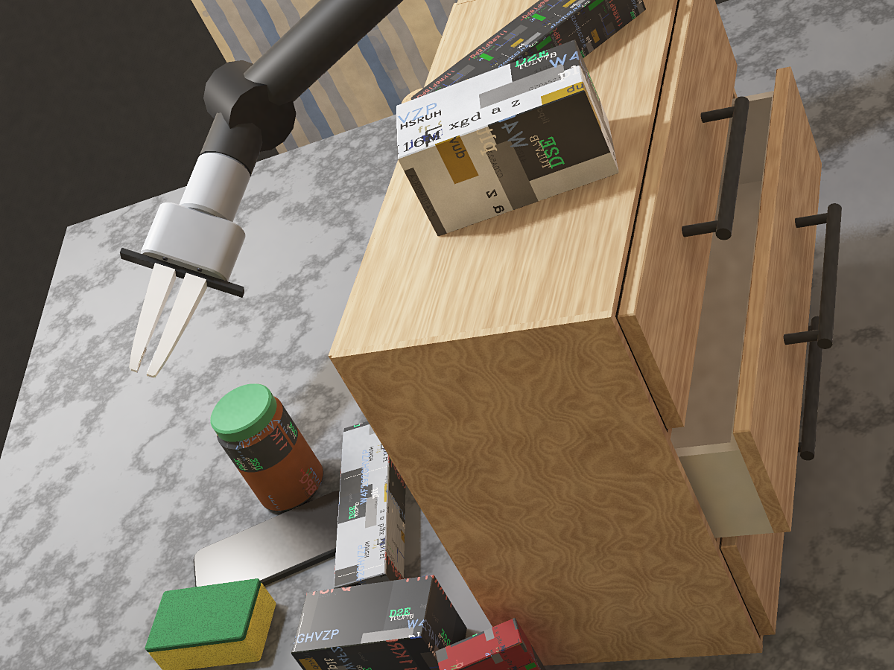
From the lens, the spot at pixel (x=249, y=559) is about 1.56 m away.
Looking through the camera, the sponge at (x=211, y=625) is about 1.47 m away.
The depth of the spot at pixel (x=743, y=543) is 1.22 m.
Seen from the camera, of the box at (x=505, y=139) and the phone at (x=273, y=546) the further one is the phone.
